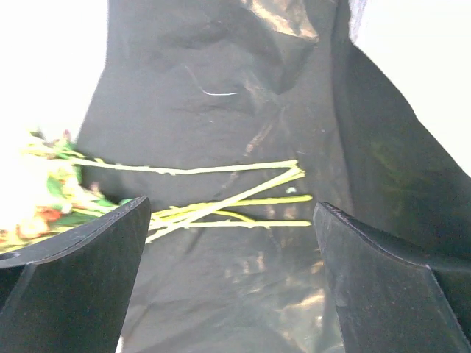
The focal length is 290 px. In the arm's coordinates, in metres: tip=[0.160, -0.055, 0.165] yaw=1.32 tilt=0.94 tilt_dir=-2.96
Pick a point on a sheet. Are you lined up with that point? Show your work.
Sheet: pixel (220, 96)
Where the gripper would land if it went straight down: (311, 187)
Error right in the picture ≈ -0.102 m
Error up in the picture ≈ 0.097 m
Picture right, in the arm's axes = (cos(yaw), sin(yaw)) = (cos(1.32), sin(1.32)) = (0.248, 0.969)
Picture up, in the arm's axes = (-sin(yaw), cos(yaw)) = (-0.969, 0.248)
Move = error right × picture right + error up × picture up = -0.102 × (0.248, 0.969) + 0.097 × (-0.969, 0.248) = (-0.119, -0.075) m
New position = tip + move = (0.160, -0.055) + (-0.119, -0.075) = (0.041, -0.130) m
Length of the move = √((-0.119)² + (-0.075)²) = 0.141 m
Lined up (within 0.02 m)? 0.141 ≥ 0.02, so no
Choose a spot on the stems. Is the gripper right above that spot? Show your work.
Stems: pixel (235, 198)
Where the gripper would land if it went straight down: (311, 187)
Error right in the picture ≈ -0.081 m
Error up in the picture ≈ -0.016 m
Picture right, in the arm's axes = (cos(yaw), sin(yaw)) = (cos(1.32), sin(1.32)) = (0.248, 0.969)
Picture up, in the arm's axes = (-sin(yaw), cos(yaw)) = (-0.969, 0.248)
Move = error right × picture right + error up × picture up = -0.081 × (0.248, 0.969) + (-0.016) × (-0.969, 0.248) = (-0.005, -0.082) m
New position = tip + move = (0.160, -0.055) + (-0.005, -0.082) = (0.155, -0.137) m
Length of the move = √((-0.005)² + (-0.082)²) = 0.082 m
Lined up (within 0.02 m)? 0.082 ≥ 0.02, so no
